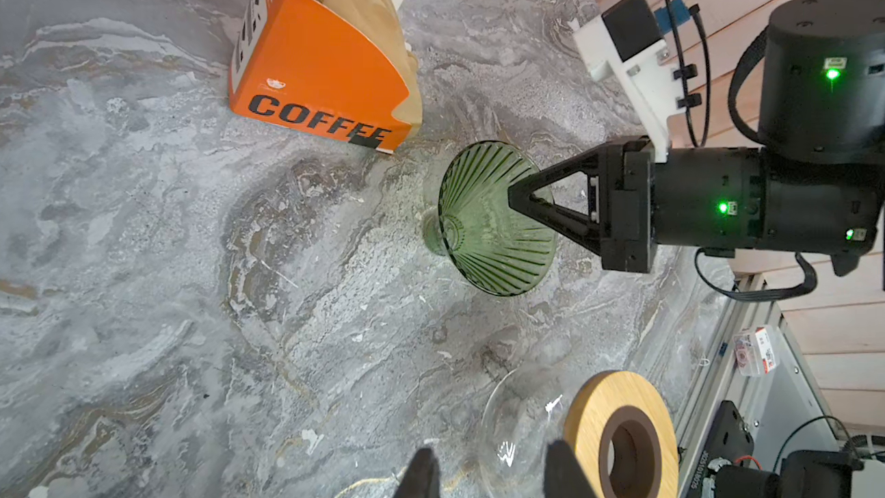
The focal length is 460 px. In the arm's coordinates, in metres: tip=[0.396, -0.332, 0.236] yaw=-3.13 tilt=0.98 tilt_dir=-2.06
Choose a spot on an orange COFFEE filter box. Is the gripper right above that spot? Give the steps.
Orange COFFEE filter box: pixel (324, 66)
Going straight down, the gripper lands at: (258, 418)
Gap right in the image ≈ -0.009 m, after correcting for the viewing angle (in raw pixels, the point is right of the landing spot)
Gap up in the image ≈ 0.168 m
Image right, in the arm's axes = (cos(yaw), sin(yaw)) = (cos(-3.13), sin(-3.13)) = (-1.000, -0.012)
Image up, in the arm's axes = (-sin(yaw), cos(yaw)) = (0.012, -1.000)
Move = gap right * image right + gap up * image up = -0.009 * (-1.000, -0.012) + 0.168 * (0.012, -1.000) = (0.011, -0.168) m
New position = tip + move = (0.396, -0.332) + (0.011, -0.168) = (0.407, -0.500) m
Distance to move = sqrt(0.011^2 + (-0.168)^2) = 0.168 m
Lined up (within 0.02 m)? 0.168 >= 0.02, so no
